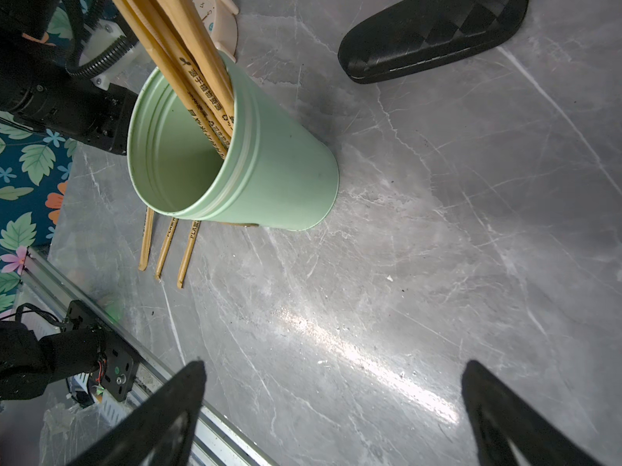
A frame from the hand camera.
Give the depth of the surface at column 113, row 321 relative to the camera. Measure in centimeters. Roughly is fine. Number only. 45
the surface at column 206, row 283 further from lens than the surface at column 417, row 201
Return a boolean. true
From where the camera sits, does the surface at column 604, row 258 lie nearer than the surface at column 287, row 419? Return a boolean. true
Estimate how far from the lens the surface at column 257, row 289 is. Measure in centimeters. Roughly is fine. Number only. 33
